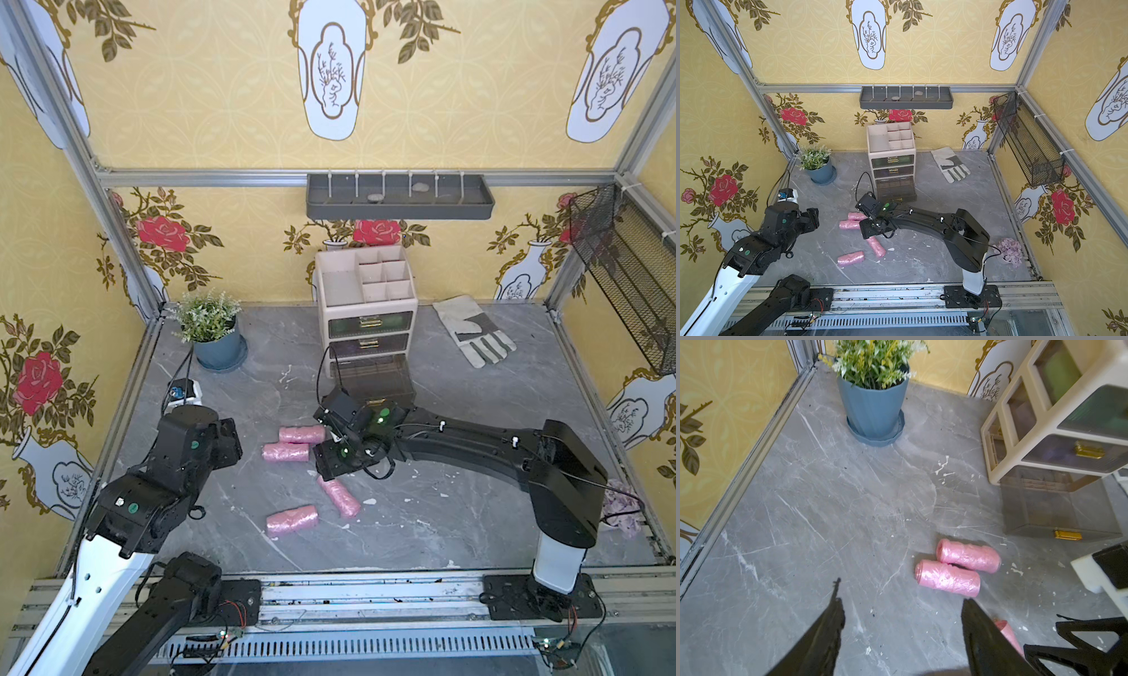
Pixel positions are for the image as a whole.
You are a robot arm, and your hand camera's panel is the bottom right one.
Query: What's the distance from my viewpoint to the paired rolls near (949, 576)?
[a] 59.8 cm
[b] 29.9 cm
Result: [b]
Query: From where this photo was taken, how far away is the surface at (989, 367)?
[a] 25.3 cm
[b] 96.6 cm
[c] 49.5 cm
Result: [c]
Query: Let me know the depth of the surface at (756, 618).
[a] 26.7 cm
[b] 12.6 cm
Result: [a]
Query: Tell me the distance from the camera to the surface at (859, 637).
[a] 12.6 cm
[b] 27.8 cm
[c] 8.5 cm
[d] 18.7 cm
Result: [b]
